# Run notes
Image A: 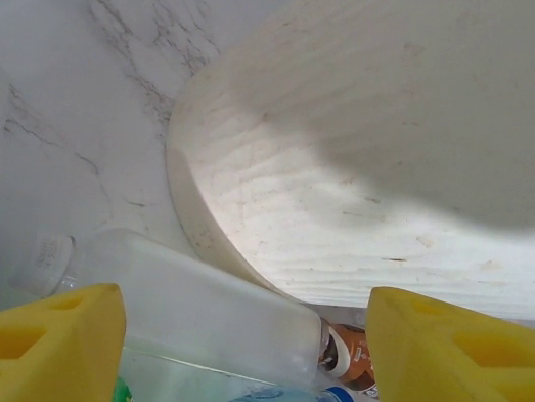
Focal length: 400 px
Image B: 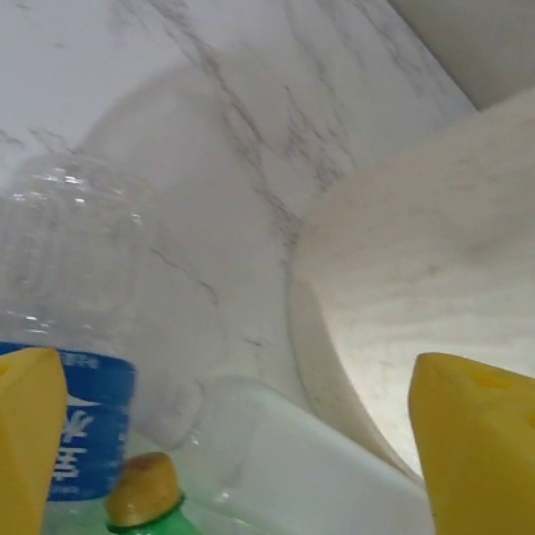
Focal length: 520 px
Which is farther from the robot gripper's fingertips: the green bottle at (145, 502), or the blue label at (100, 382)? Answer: The green bottle
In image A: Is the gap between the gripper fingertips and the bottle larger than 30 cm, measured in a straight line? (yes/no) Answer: No
